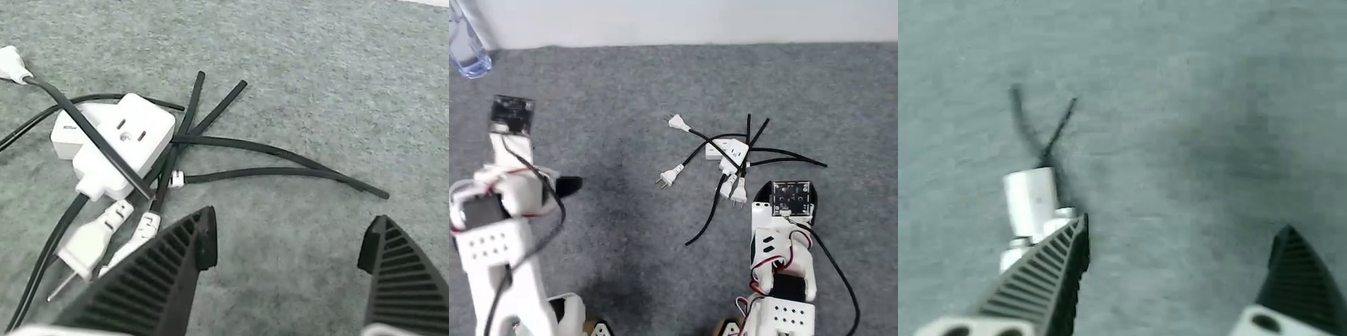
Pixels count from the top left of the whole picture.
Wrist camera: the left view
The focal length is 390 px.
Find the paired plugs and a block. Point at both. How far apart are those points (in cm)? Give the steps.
Paired plugs: at (104, 238), depth ≈ 18.6 cm
Block: at (121, 137), depth ≈ 19.5 cm
Gap in the image plane ≈ 4.8 cm
Depth gap = 19.5 - 18.6 = 0.9 cm
Straight-line distance = √(gap in the image plane² + depth gap²) = √(4.8² + 0.9²) = 4.9 cm
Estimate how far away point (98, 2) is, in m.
0.34
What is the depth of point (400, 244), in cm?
10.5
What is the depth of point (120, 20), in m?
0.33
